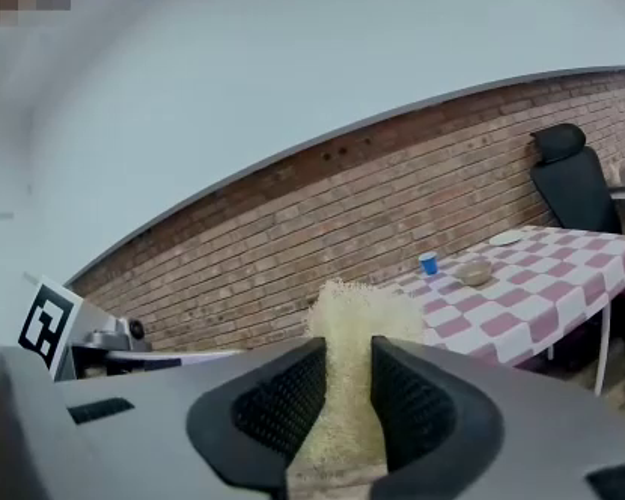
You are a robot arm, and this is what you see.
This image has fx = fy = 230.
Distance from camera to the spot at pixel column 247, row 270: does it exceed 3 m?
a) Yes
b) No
b
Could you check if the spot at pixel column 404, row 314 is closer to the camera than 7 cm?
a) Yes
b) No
b
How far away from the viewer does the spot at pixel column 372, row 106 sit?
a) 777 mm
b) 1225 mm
a
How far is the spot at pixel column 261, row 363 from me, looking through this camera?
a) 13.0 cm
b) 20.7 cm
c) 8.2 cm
c
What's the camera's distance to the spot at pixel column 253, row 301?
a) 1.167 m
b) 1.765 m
a
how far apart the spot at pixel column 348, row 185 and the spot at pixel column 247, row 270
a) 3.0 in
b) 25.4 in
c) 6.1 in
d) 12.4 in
b
